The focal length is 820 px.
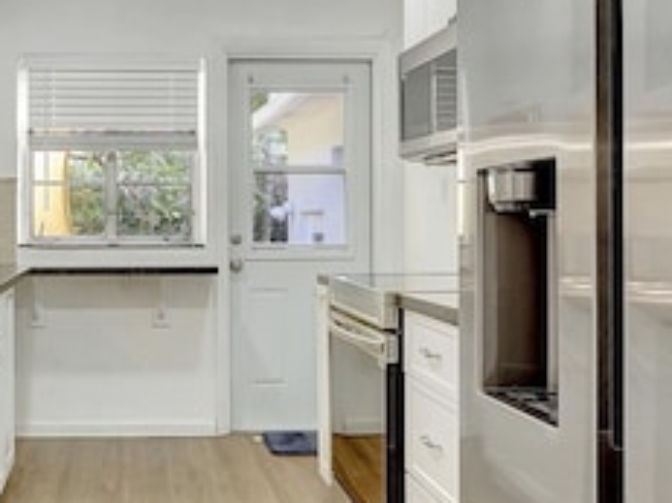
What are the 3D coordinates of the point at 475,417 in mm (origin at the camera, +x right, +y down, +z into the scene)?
(178, 228, 1222)

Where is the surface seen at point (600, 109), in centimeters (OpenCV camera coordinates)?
(25, -15, 91)

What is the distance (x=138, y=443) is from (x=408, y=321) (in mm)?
2098

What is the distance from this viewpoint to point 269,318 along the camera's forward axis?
4.46 metres

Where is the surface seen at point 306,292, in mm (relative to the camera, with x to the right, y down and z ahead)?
(-193, 212, 4503)

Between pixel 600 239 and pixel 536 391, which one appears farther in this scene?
pixel 536 391

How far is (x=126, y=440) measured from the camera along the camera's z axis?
13.5 feet

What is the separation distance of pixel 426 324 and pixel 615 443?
1.48 metres

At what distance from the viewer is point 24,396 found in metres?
4.04

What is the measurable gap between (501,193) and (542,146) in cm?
10

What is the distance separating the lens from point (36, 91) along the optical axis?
158 inches

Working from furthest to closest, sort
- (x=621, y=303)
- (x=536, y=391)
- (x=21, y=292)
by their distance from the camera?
(x=21, y=292) → (x=536, y=391) → (x=621, y=303)

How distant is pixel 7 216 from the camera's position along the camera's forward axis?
13.1ft

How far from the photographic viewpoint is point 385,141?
4.46 meters

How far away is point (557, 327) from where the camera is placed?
1.01 meters

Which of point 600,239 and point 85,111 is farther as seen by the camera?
point 85,111

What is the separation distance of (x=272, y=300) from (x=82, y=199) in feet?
3.77

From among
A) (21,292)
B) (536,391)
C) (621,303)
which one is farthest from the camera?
(21,292)

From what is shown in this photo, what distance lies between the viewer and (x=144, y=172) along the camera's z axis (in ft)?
13.8

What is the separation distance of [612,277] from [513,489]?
34 cm

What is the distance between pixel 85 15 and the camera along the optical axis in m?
4.05

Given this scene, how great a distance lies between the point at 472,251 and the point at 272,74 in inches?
134
